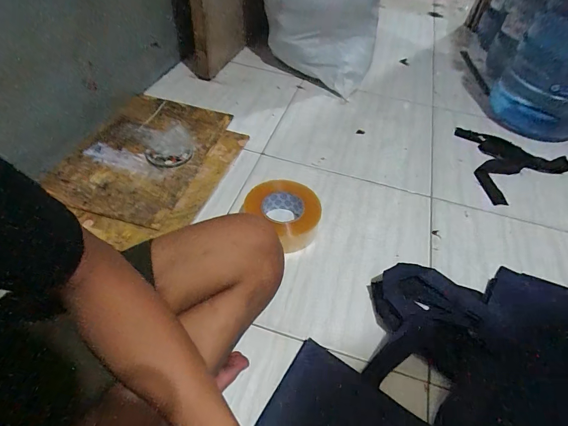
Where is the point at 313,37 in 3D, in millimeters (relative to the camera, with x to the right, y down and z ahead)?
(90, -534, 1031)

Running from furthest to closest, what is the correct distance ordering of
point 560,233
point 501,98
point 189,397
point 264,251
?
point 501,98, point 560,233, point 264,251, point 189,397

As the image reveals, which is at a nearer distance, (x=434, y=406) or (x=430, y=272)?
(x=434, y=406)

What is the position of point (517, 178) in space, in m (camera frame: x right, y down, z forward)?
(0.573, -0.085, 0.830)

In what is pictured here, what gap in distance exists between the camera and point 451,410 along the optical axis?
1.528 feet

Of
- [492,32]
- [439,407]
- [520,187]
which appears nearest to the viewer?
[439,407]

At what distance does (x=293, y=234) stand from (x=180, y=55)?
2.413 ft

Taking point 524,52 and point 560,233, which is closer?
point 560,233

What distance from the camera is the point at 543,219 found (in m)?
0.769

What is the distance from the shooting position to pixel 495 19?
1.264 metres

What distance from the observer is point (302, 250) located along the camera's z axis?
62.6 centimetres

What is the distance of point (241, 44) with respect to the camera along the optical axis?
43.91 inches

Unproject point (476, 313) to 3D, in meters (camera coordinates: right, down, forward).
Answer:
(0.319, 0.167, 0.560)

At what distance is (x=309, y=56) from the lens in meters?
1.073

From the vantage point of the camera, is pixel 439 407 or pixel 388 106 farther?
pixel 388 106

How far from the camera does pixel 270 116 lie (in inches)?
36.57

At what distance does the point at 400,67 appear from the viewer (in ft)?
4.028

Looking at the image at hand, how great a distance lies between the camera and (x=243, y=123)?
95.3 centimetres

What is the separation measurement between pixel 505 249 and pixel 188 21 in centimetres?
96.0

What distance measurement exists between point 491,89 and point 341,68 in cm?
47.9

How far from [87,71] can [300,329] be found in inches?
31.69

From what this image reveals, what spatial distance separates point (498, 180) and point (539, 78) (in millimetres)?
333

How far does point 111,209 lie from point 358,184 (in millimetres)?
521
